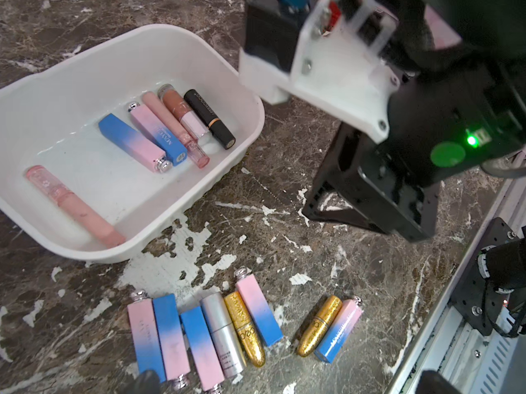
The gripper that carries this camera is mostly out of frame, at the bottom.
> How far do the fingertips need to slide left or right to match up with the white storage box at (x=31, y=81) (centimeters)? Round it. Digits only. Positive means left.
22
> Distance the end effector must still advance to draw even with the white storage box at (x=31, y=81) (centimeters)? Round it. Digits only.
20
